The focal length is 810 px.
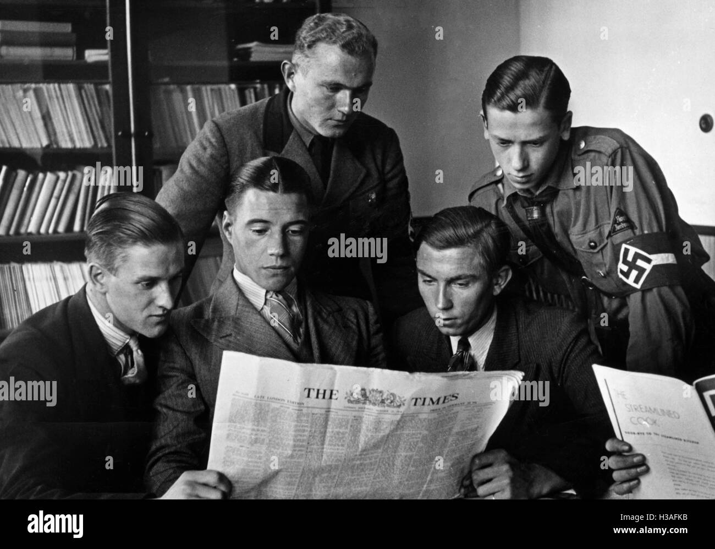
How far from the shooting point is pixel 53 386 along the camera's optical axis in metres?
1.55

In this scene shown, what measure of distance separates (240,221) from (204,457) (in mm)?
453

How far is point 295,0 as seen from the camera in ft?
5.38

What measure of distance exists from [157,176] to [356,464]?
69cm

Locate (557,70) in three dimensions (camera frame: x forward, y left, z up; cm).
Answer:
(170, -42, 43)

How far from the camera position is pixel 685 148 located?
178 cm

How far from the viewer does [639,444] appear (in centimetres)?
170

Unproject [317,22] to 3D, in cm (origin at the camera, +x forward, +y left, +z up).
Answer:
(161, 8, 50)

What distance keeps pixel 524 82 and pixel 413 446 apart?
2.56ft

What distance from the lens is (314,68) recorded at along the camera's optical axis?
63.1 inches

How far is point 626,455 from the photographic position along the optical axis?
1703 millimetres

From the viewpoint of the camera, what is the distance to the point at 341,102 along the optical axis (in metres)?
1.61

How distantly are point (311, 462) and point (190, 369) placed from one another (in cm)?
29

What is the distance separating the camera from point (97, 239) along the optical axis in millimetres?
1560

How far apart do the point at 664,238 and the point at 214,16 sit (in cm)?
106

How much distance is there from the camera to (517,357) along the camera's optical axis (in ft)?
5.45

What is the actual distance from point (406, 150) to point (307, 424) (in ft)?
1.95

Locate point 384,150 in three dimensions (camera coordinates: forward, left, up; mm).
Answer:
(1666, -55, 255)
